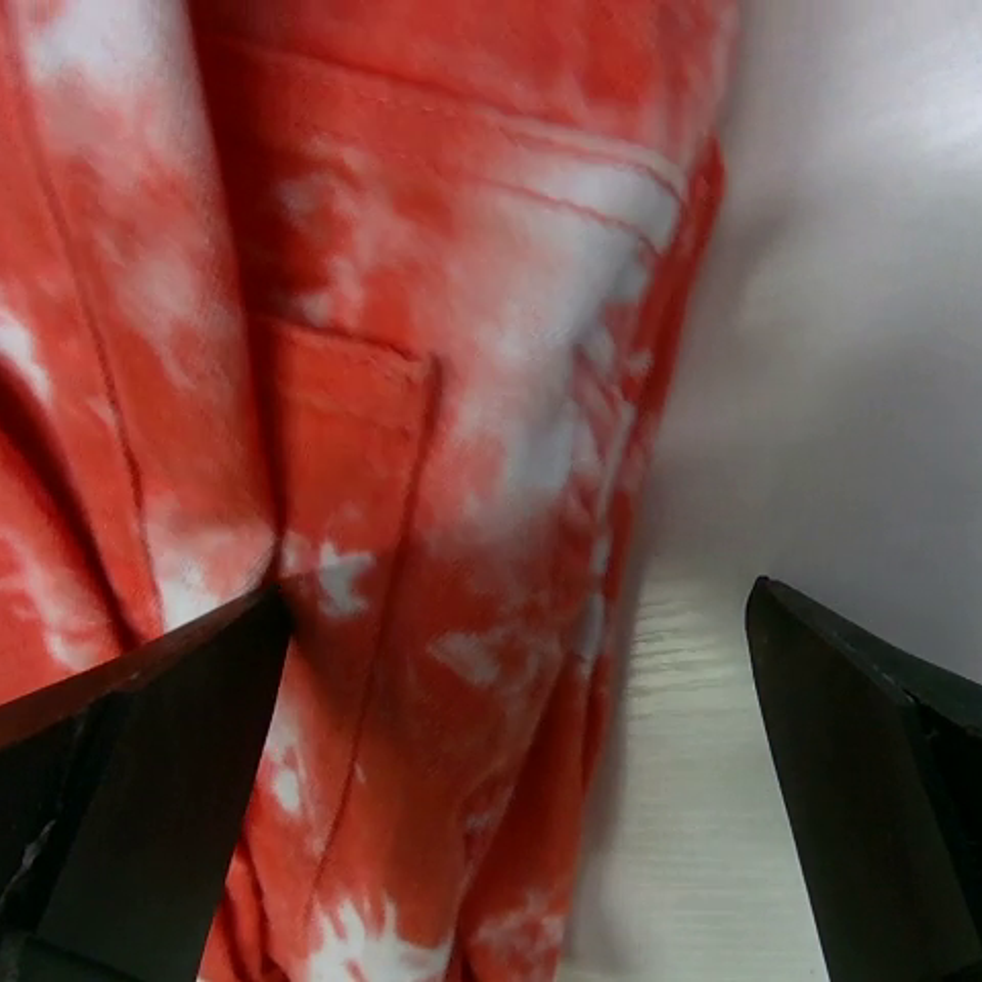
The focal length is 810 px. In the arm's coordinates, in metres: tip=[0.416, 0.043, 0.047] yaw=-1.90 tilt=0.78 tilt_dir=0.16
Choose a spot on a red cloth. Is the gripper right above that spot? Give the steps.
Red cloth: at (356, 410)
Going straight down, the gripper lands at: (515, 601)
Offset right in the picture ≈ -0.013 m
Offset up in the picture ≈ 0.038 m
Picture right, in the arm's axes = (cos(yaw), sin(yaw)) = (cos(-1.90), sin(-1.90)) = (-0.323, -0.946)
Picture up, in the arm's axes = (-sin(yaw), cos(yaw)) = (0.946, -0.323)
Move = offset right × picture right + offset up × picture up = -0.013 × (-0.323, -0.946) + 0.038 × (0.946, -0.323) = (0.040, 0.000) m
Target = tip + move = (0.416, 0.043) + (0.040, 0.000) = (0.456, 0.043) m
Length of the move = √(0.040² + 0.000²) = 0.040 m
Lined up (within 0.02 m)? 0.040 ≥ 0.02, so no
